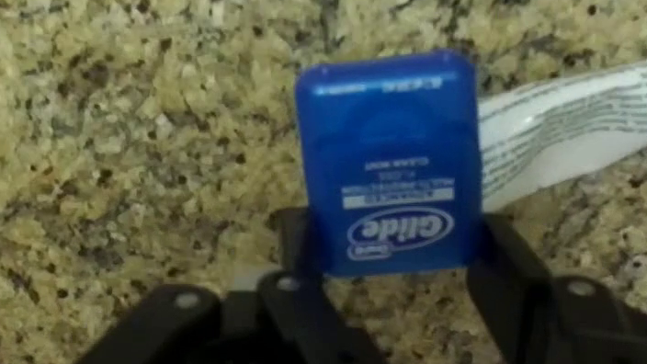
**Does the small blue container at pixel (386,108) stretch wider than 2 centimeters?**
yes

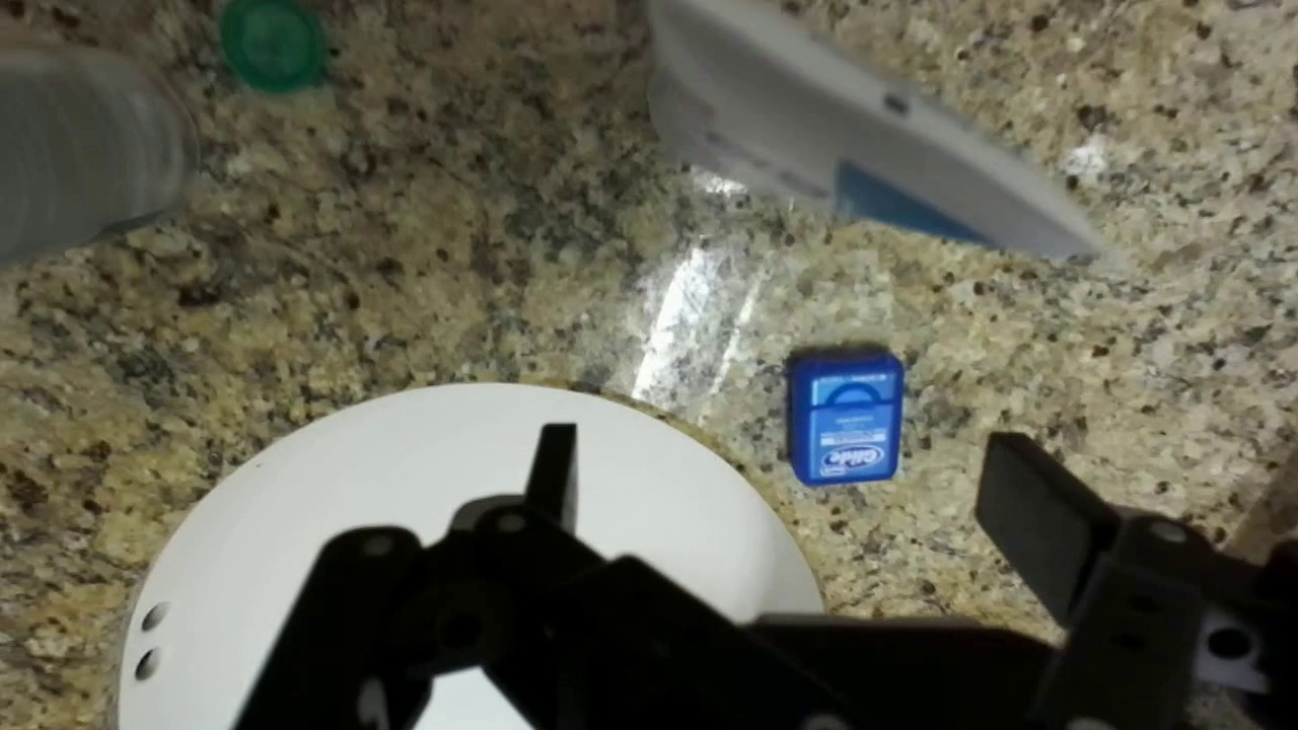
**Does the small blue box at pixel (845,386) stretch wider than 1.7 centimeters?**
yes

